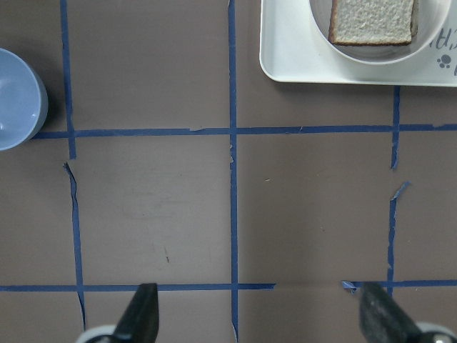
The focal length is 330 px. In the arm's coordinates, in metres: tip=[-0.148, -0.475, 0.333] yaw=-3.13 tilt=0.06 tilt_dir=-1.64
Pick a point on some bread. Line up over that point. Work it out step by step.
Bread: pixel (359, 21)
Where the gripper would land: (239, 198)
Error right in the image ≈ 0.165 m
Error up in the image ≈ 0.240 m
Image right, in the arm's axes = (cos(yaw), sin(yaw)) = (cos(-3.13), sin(-3.13)) = (-1.000, -0.012)
Image up, in the arm's axes = (-sin(yaw), cos(yaw)) = (0.012, -1.000)
Move = error right × image right + error up × image up = 0.165 × (-1.000, -0.012) + 0.240 × (0.012, -1.000) = (-0.162, -0.242) m
Target = tip + move = (-0.148, -0.475) + (-0.162, -0.242) = (-0.310, -0.717) m
Distance to move = √((-0.162)² + (-0.242)²) = 0.291 m
Lined up before the move (within 0.02 m)? 0.291 ≥ 0.02, so no
